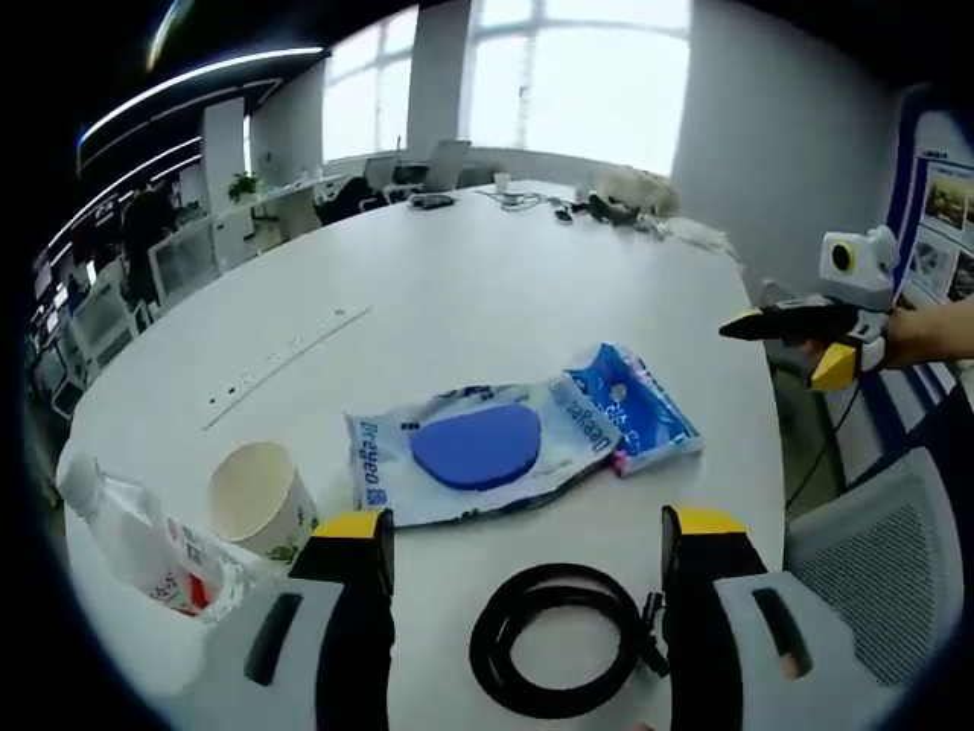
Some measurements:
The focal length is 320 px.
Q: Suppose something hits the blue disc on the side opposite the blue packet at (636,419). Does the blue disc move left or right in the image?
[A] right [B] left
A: [A]
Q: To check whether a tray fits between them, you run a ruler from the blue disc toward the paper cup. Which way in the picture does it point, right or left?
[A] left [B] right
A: [A]
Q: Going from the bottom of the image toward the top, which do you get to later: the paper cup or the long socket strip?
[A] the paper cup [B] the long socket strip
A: [B]
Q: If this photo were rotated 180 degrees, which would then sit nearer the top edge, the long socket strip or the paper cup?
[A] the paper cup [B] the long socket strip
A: [A]
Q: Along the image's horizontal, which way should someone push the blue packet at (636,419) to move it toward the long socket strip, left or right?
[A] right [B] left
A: [B]
